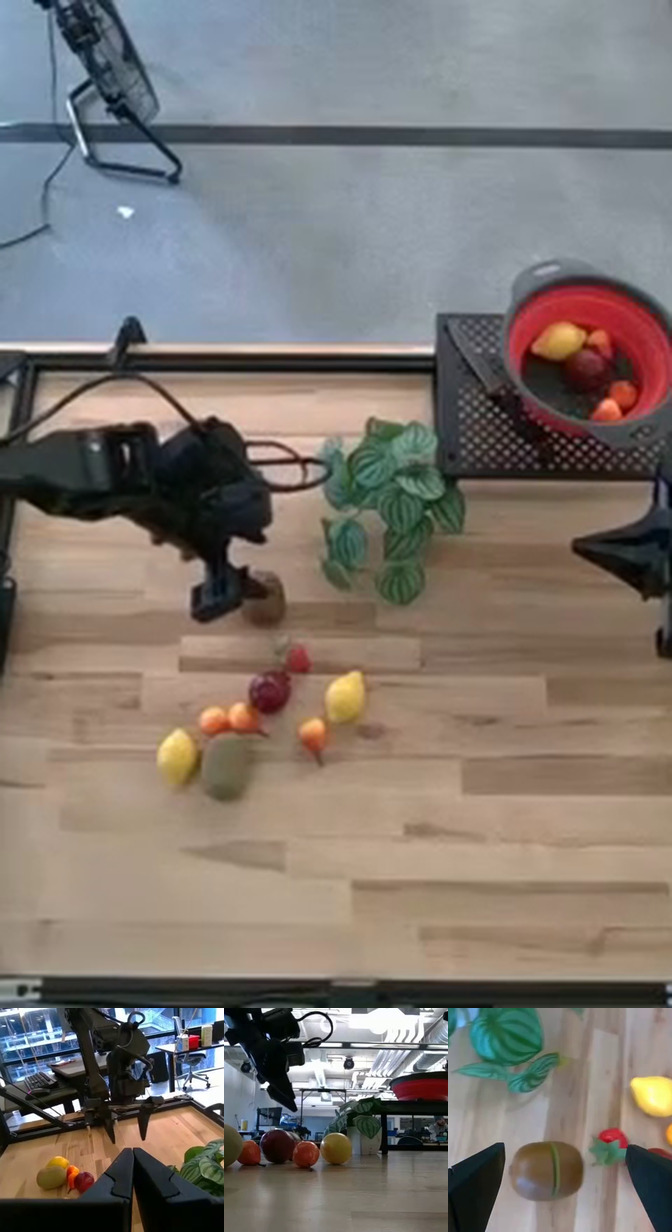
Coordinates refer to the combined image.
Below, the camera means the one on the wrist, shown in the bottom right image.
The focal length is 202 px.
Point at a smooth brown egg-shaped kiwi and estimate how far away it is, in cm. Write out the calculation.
Location: (546, 1170)
Opposite edges: (509, 1171), (583, 1171)
Size in pixels = 583 - 509 = 74 px
True size ≈ 6.4 cm
Distance = focal length × true size / size in pixels = 202 × 6.4 / 74 = 17.5 cm
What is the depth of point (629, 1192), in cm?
21.6
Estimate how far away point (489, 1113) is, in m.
0.206
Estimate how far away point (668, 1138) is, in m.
0.232
